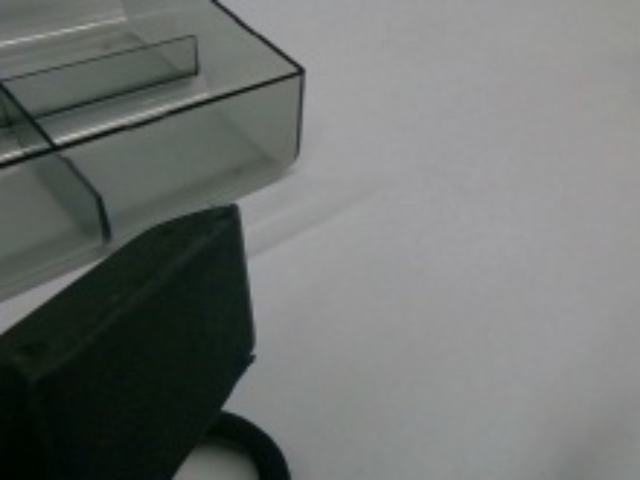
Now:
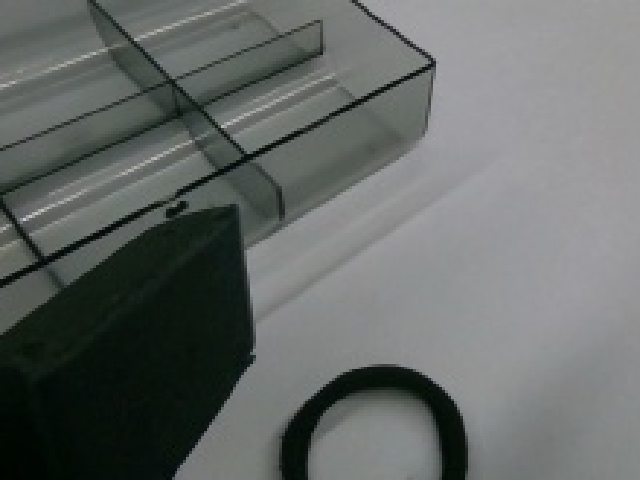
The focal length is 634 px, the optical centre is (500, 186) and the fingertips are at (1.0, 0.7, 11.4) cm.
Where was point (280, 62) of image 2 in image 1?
[146, 80]
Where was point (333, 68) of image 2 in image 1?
[205, 89]
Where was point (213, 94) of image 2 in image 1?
[55, 107]
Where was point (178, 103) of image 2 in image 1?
[7, 110]
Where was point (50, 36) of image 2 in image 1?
out of view
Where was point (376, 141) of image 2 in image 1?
[245, 165]
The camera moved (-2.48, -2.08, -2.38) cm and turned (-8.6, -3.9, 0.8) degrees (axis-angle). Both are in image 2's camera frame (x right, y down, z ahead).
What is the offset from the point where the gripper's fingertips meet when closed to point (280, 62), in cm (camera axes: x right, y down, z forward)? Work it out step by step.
In image 1: (146, 80)
Lens distortion: small
With the camera's turn undone = (146, 80) rotated by (8.6, 3.9, -0.8) degrees = (187, -11)
Disparity in x = 187 − 280 = -93 px
Pixels from centre = 187 − 500 = -313 px
Depth = (focal length × move right − pixels from centre × move ahead) ÷ disparity = (634 × (-2.48) − (-313) × (-2.38)) ÷ (-93) = (-1572.32 − 744.94) ÷ (-93) = -2317.26 ÷ (-93) = 24.9 cm
Right of the camera = (x − centre x) × depth ÷ focal length = (280 − 500) × 24.9 ÷ 634 = -8.6 cm
Down from the camera = (y − centre y) × depth ÷ focal length = (62 − 186) × 24.9 ÷ 634 = -4.9 cm
Offset = (right, down, depth) − fingertips = (-8.6, -4.9, 24.9) − (1.0, 0.7, 11.4) = (-9.6, -5.6, 13.5) cm
Between the fingers? no
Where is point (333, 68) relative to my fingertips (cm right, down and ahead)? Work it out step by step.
In image 1: (205, 89)
Lens distortion: small
With the camera's turn undone = (205, 89) rotated by (8.6, 3.9, -0.8) degrees = (245, -3)
Disparity in x = 245 − 333 = -88 px
Pixels from centre = 245 − 500 = -255 px
Depth = (focal length × move right − pixels from centre × move ahead) ÷ disparity = (634 × (-2.48) − (-255) × (-2.38)) ÷ (-88) = (-1572.32 − 606.9) ÷ (-88) = -2179.22 ÷ (-88) = 24.8 cm
Right of the camera = (x − centre x) × depth ÷ focal length = (333 − 500) × 24.8 ÷ 634 = -6.5 cm
Down from the camera = (y − centre y) × depth ÷ focal length = (68 − 186) × 24.8 ÷ 634 = -4.6 cm
Offset = (right, down, depth) − fingertips = (-6.5, -4.6, 24.8) − (1.0, 0.7, 11.4) = (-7.5, -5.3, 13.4) cm
Between the fingers? no
